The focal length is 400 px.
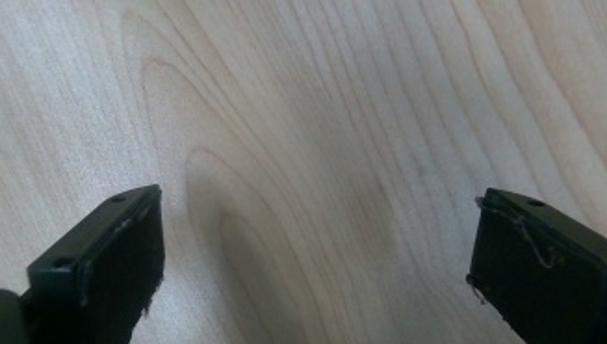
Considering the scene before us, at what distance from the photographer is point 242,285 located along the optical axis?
12.2 centimetres

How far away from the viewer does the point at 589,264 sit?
0.07 metres

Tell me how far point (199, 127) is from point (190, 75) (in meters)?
0.02

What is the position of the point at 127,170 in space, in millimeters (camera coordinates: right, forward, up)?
(-53, 118, 1)

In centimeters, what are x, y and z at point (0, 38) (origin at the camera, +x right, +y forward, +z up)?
(-8.9, 11.4, 3.9)

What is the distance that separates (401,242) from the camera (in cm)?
12.9

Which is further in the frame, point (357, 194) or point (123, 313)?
point (357, 194)

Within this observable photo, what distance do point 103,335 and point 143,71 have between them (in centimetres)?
8.1

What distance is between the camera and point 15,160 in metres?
0.11

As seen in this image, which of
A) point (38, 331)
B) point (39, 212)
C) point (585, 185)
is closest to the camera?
point (38, 331)

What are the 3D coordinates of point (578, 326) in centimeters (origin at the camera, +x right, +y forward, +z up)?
(4.6, 7.0, -2.6)

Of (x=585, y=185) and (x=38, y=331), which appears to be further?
(x=585, y=185)

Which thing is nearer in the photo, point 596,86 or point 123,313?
point 123,313

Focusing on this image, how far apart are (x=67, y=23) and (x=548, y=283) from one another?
0.454ft

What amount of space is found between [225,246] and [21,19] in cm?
9.0

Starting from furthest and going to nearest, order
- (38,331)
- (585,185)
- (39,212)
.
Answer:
(585,185) → (39,212) → (38,331)

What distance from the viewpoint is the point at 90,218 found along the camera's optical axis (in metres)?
0.08

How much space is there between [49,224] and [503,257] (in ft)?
0.40

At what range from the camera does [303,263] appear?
4.93 inches

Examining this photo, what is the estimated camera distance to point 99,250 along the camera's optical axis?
0.215 ft

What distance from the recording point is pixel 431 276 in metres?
0.13

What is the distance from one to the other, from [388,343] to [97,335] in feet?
0.31

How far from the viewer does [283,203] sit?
0.12 metres
